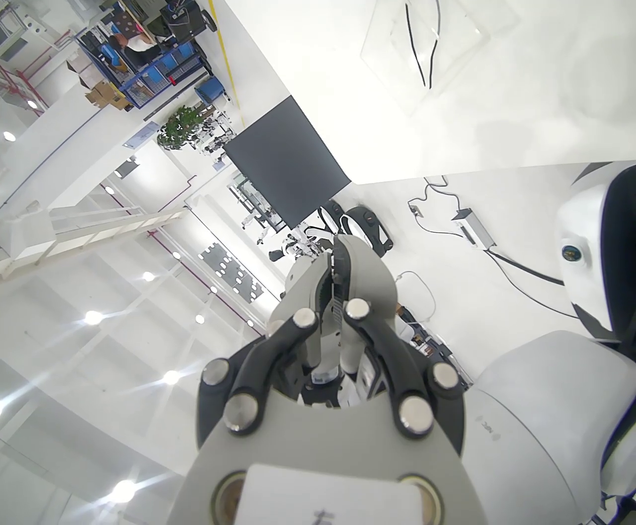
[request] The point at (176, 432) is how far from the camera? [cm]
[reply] Estimated at 359 centimeters.
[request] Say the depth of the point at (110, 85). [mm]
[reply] Roughly 2942 millimeters from the viewpoint.
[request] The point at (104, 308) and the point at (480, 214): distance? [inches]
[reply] They're about 220 inches apart.
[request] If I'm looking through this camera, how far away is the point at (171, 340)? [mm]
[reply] The depth is 4538 millimeters.
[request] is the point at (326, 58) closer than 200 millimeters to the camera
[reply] Nope
